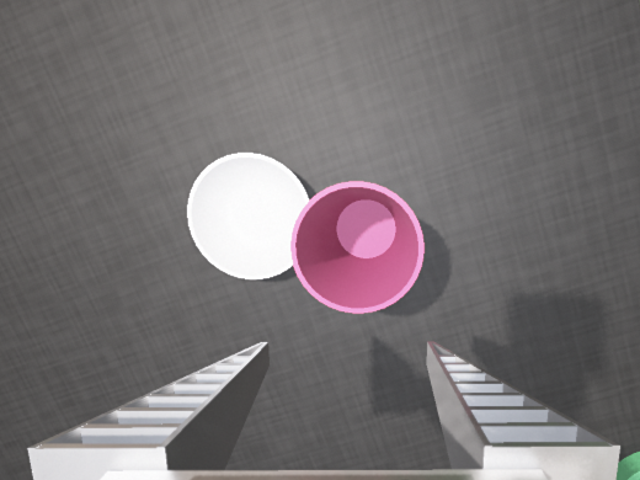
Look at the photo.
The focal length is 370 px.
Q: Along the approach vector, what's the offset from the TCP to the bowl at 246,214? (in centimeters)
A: I'd say 15.4 cm.
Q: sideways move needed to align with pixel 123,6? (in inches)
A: Roughly 7.0 in left for pixel 123,6.
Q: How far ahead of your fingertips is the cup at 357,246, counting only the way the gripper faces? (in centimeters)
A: Roughly 15.0 cm ahead of the tips.
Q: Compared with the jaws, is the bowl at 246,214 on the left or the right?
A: Going by the photo, left.
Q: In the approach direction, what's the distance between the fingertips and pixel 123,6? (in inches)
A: 6.3 in or so.
